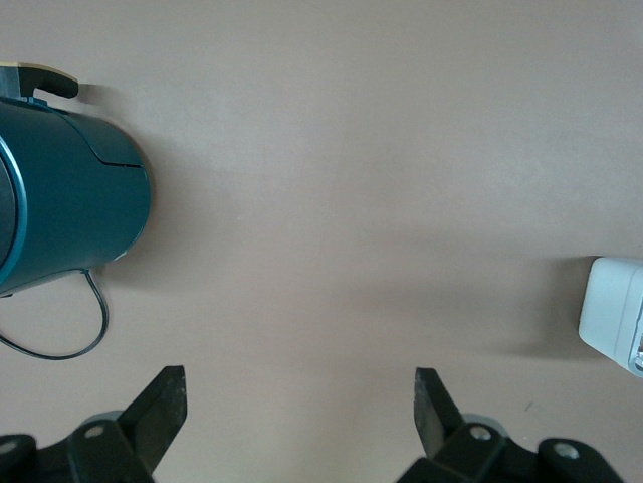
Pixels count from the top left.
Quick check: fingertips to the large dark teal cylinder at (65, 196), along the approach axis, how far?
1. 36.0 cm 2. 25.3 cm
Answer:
2. 25.3 cm
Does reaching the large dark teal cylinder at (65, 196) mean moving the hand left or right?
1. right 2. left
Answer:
2. left
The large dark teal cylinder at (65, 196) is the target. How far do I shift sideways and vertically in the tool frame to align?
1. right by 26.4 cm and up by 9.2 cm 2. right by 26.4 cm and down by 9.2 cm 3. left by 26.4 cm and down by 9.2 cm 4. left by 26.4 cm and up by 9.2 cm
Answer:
4. left by 26.4 cm and up by 9.2 cm
